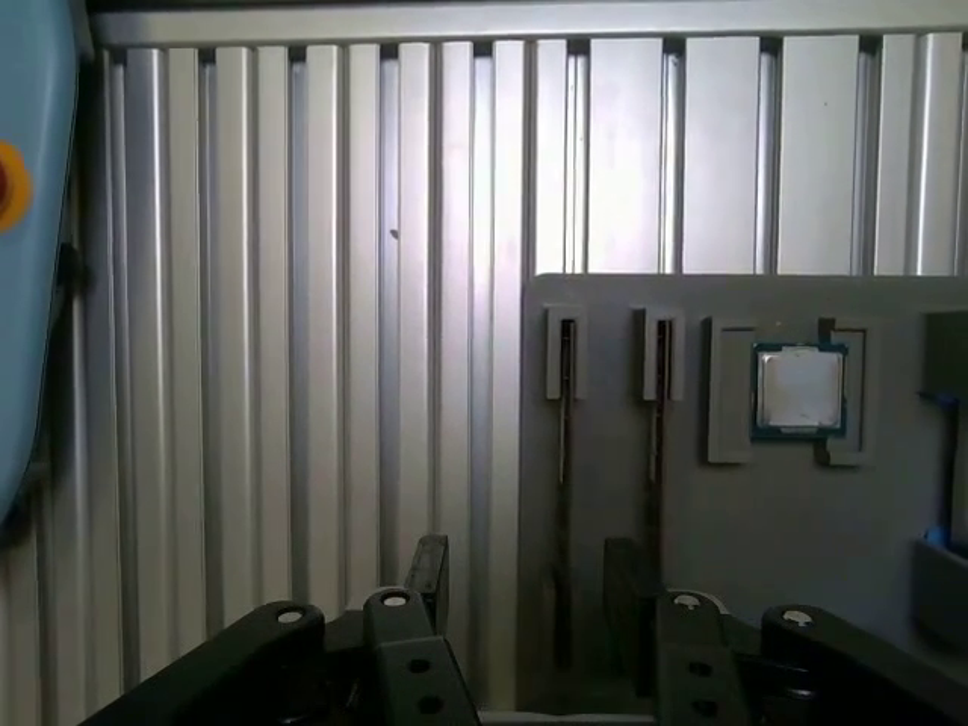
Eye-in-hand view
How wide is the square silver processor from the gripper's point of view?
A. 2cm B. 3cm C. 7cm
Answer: B
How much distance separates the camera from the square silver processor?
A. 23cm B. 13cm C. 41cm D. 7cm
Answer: A
